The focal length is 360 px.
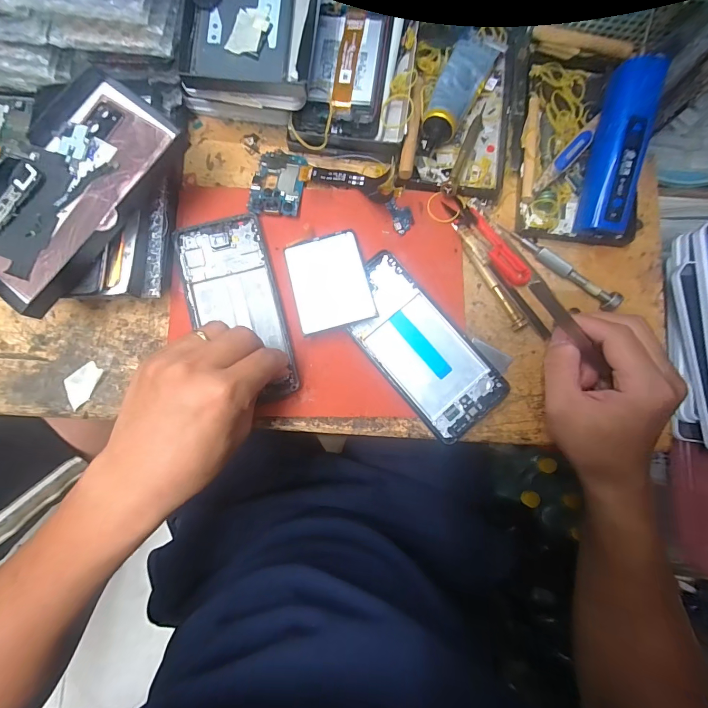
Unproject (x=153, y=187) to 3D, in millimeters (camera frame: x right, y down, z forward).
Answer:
(-155, -129, 281)

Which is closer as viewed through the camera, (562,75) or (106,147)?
(106,147)

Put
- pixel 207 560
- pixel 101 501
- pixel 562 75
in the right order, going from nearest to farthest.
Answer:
pixel 101 501
pixel 562 75
pixel 207 560

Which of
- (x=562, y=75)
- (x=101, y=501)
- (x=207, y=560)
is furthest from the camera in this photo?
(x=207, y=560)

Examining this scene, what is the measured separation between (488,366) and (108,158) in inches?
13.48

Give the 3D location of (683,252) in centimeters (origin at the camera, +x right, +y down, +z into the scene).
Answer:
(30.8, -9.5, 33.9)

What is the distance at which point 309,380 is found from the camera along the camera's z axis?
306 mm

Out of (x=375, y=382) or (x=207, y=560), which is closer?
(x=375, y=382)

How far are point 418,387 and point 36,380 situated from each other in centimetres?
31.6

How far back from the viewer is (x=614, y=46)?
33.3 centimetres

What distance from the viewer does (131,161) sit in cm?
27.2

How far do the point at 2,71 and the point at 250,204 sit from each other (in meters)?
0.208

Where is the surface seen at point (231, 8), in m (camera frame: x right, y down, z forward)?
(-0.094, -0.266, 0.279)

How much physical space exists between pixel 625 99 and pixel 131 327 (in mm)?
444

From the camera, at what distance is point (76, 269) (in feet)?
0.872

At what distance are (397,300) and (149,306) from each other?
21.5cm

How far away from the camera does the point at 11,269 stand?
27.1 cm

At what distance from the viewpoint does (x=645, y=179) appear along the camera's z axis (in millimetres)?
337

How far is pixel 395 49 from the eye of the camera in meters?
0.317

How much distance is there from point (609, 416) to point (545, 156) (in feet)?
0.767

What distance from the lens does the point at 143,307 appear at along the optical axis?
12.32 inches

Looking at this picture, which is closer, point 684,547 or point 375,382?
point 375,382

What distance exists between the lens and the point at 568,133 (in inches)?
13.28
